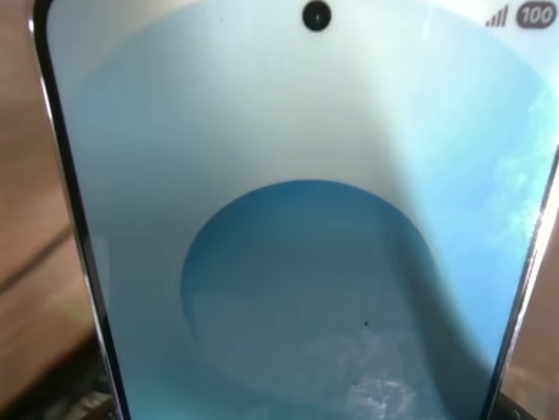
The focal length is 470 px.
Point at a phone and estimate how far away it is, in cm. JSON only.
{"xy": [318, 138], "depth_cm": 6.7}
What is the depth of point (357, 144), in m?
0.067
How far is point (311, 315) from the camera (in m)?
0.078
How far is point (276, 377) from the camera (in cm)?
8.4
